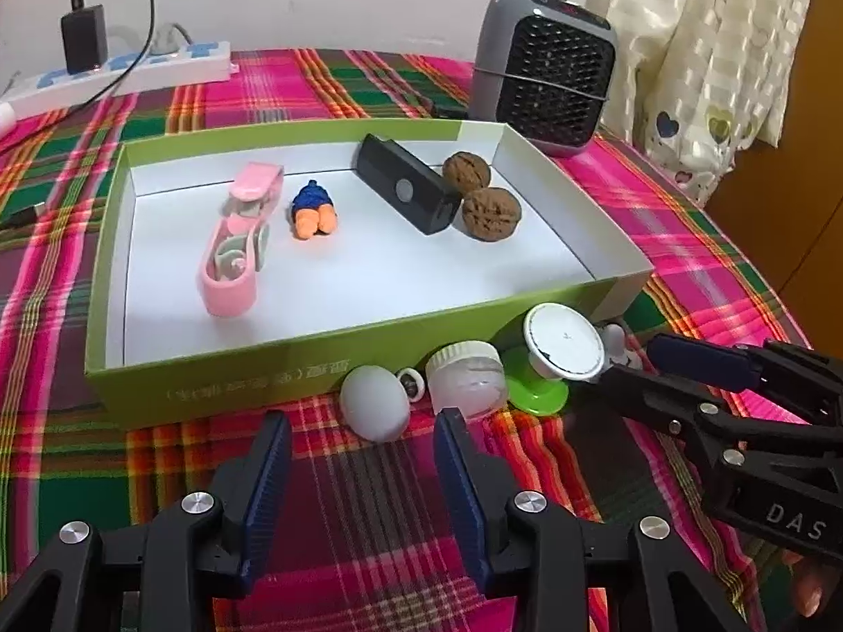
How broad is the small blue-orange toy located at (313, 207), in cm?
My estimate is 2.2 centimeters.
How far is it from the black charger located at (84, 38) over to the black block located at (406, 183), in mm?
They're about 353 millimeters apart.
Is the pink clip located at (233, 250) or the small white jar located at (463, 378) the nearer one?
The small white jar is nearer.
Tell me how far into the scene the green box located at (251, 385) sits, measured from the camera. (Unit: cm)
The camera is 12.8 centimeters from the green box located at (251, 385).
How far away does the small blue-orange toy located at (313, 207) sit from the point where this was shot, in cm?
Roughly 19.9 centimeters.
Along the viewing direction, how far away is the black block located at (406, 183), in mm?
That's 214 millimeters.
